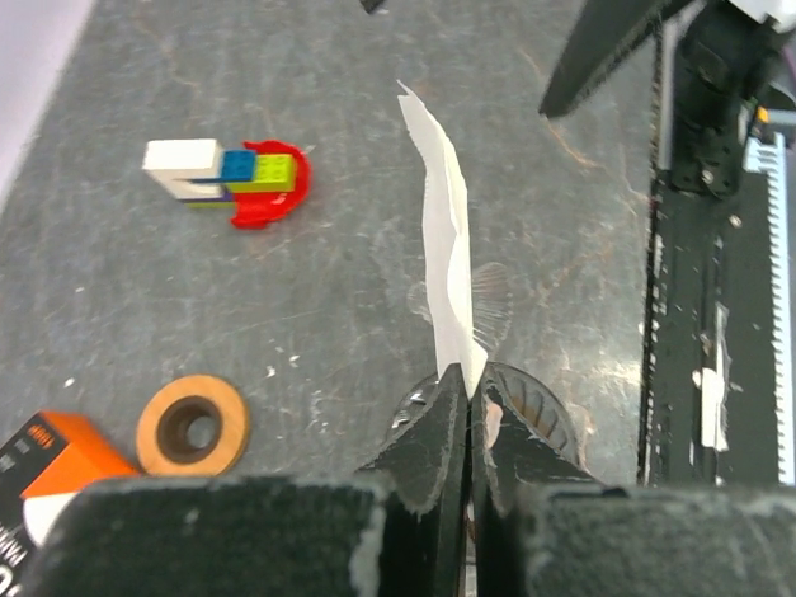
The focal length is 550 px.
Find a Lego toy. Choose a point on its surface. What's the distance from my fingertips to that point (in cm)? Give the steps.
Where the fingertips would meet: pixel (469, 375), depth ≈ 14.9 cm
Lego toy: pixel (253, 178), depth ≈ 54.2 cm
Ahead = object depth - fingertip depth = 54.2 - 14.9 = 39.3 cm
Right of the fingertips ≈ -22.0 cm
Down from the fingertips ≈ -14.6 cm
Total distance = √(ahead² + right² + down²) = √(39.3² + (-22.0)² + (-14.6)²) = 47.3 cm
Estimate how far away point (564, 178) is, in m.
0.581
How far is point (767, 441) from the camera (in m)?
0.484
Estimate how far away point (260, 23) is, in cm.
67.0
